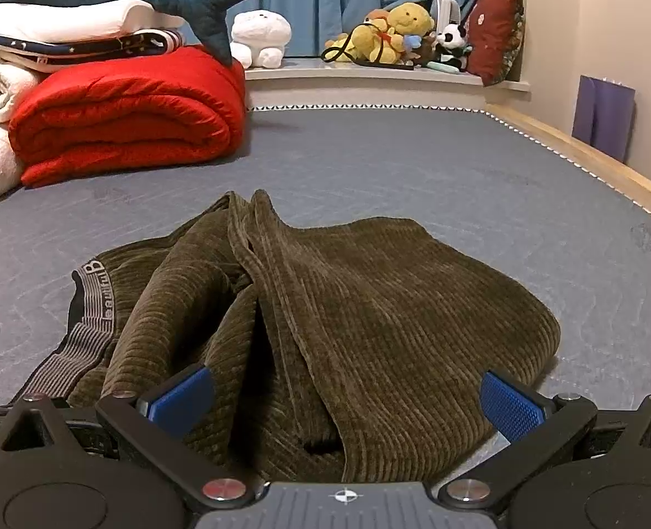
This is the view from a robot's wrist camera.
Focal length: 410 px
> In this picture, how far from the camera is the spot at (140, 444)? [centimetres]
6.8
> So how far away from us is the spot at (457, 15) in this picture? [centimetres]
147.8
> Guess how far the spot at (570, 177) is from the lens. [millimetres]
782
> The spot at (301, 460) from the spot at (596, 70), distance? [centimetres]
152.2
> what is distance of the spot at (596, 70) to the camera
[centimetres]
110.9
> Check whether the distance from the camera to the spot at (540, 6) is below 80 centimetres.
no
